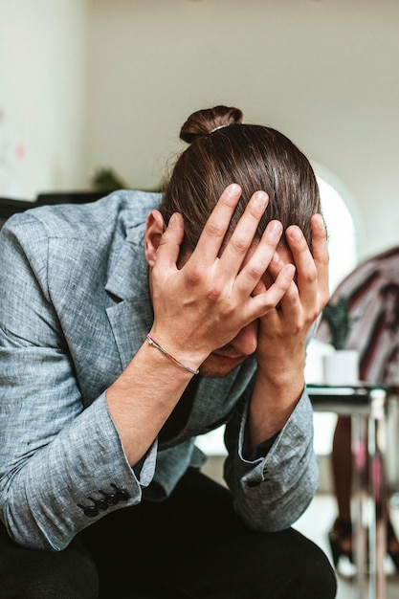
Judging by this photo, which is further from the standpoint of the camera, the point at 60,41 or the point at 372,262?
the point at 60,41

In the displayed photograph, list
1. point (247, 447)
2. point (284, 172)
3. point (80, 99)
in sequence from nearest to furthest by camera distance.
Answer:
point (284, 172) → point (247, 447) → point (80, 99)

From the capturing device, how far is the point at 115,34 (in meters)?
0.97

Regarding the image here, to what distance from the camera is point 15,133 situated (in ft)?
6.64

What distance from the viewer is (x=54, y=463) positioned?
626 mm

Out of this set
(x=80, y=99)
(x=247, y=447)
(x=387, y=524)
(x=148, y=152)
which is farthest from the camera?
(x=80, y=99)

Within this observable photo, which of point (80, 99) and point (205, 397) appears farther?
point (80, 99)

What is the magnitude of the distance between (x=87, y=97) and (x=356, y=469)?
3.67 feet

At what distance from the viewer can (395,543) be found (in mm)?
1683

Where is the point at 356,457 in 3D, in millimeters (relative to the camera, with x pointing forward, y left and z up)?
(1246, -281, -284)

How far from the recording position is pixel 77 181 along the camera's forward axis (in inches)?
120

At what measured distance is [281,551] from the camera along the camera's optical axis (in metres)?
0.72

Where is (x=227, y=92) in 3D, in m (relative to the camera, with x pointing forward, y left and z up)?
(0.76, -0.03, 0.23)

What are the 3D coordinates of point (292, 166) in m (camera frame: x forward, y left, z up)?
(0.65, -0.09, 0.12)

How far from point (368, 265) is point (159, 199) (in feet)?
3.29

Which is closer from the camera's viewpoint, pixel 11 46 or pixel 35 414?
pixel 35 414

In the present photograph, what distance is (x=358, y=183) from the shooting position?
2553 mm

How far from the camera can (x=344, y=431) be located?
4.24 ft

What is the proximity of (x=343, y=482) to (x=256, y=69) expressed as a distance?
87 centimetres

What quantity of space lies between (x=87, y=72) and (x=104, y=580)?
1.02 metres

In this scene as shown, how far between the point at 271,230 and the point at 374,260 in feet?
4.00

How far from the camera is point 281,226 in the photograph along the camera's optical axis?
623mm

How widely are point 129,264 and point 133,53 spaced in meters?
0.35
